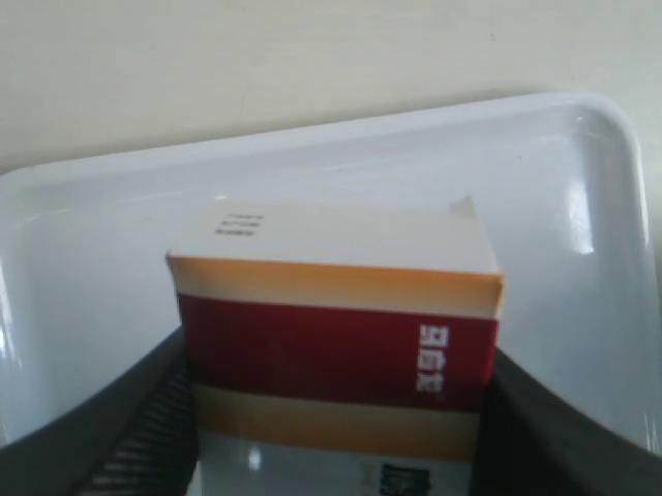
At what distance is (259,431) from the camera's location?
0.094 m

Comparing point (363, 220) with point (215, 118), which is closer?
point (363, 220)

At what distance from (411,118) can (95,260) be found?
12.7 cm

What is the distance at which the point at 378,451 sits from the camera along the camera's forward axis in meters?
0.092

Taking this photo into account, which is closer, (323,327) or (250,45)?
(323,327)

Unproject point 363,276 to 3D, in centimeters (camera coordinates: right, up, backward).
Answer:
(0.5, -0.8, -8.0)

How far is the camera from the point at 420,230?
0.092 metres

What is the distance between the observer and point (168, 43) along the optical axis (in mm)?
182

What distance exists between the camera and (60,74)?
17.6 centimetres

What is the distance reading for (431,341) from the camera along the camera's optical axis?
0.275ft

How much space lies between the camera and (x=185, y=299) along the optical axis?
8.6 cm

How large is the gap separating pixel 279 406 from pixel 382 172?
0.407ft

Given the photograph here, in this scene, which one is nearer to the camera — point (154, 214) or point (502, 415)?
point (502, 415)

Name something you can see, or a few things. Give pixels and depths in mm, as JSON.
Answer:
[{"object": "tray", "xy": [580, 187], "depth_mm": 215}, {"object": "box", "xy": [337, 347], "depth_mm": 86}]

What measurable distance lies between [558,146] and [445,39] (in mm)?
64

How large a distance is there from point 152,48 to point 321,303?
0.138 metres

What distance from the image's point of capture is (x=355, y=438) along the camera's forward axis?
9.2cm

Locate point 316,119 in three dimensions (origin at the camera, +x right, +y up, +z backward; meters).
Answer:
(-0.005, 0.040, -0.193)
